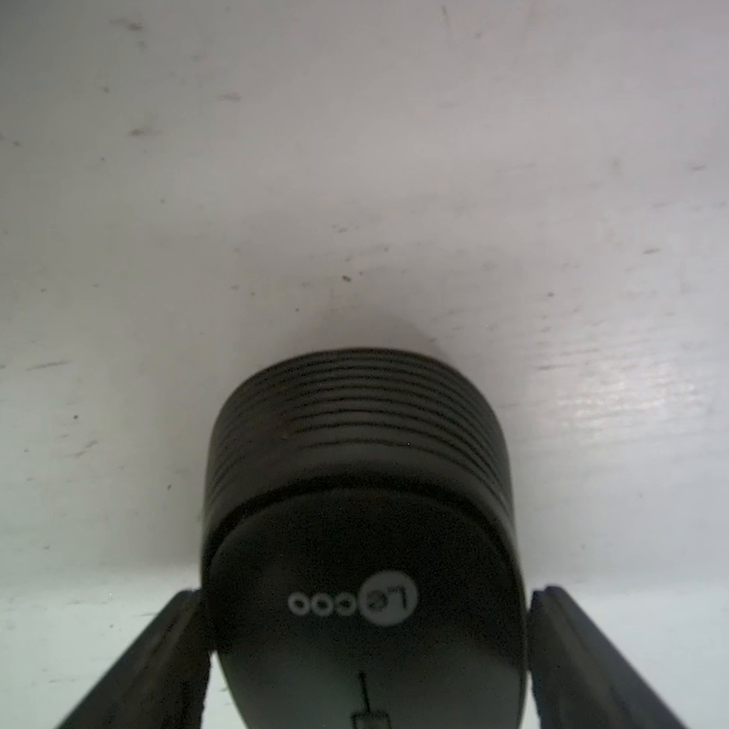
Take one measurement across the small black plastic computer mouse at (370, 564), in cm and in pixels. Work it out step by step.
Real size ≈ 5.2 cm
Opposite edges: (202, 564), (518, 564)
Size in pixels = 518 - 202 = 316 px
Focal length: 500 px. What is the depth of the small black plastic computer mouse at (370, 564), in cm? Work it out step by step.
Depth = focal length * real size / size in pixels = 500 * 5.2 / 316 = 8.2 cm
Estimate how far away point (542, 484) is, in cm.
10.6
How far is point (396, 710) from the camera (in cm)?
8.5
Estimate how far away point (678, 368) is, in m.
0.096
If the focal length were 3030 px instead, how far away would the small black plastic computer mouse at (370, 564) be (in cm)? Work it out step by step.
Depth = focal length * real size / size in pixels = 3030 * 5.2 / 316 = 49.9 cm
